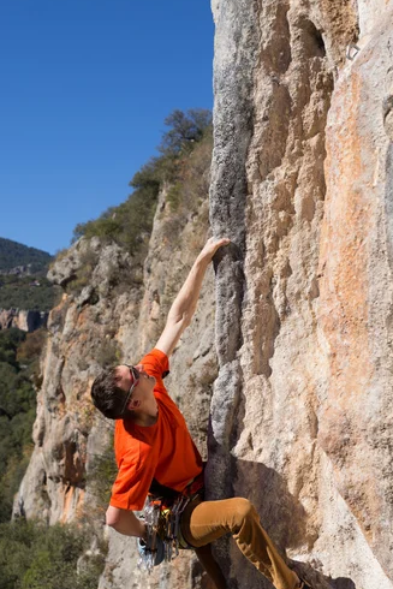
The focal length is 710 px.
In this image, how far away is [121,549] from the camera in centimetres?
695

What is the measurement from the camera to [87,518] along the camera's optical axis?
483 inches

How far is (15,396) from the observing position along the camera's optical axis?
32410 mm

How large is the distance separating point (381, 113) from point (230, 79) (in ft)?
4.96

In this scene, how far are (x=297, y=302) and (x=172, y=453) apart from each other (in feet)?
4.00

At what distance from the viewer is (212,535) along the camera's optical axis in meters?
4.10

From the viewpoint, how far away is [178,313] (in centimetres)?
473

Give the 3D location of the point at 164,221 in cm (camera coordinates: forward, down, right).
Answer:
(1319, -136, -60)

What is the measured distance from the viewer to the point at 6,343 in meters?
42.8

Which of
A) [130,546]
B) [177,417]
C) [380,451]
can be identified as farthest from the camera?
[130,546]

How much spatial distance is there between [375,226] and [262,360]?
144 centimetres

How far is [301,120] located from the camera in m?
4.49

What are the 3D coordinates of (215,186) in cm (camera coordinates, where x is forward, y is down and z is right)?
(456, -69, 12)

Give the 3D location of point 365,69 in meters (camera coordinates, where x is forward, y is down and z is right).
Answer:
(3.37, -1.07, 0.81)

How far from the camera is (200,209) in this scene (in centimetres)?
1124

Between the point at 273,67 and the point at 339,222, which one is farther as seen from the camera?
the point at 273,67

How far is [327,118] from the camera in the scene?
4075 mm

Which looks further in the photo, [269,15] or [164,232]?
[164,232]

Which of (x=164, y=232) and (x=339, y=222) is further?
(x=164, y=232)

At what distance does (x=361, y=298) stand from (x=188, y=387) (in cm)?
358

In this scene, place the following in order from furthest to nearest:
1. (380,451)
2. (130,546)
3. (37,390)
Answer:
(37,390) > (130,546) > (380,451)

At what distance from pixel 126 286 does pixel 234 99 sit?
1117 cm

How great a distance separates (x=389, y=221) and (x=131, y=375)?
1.67 m
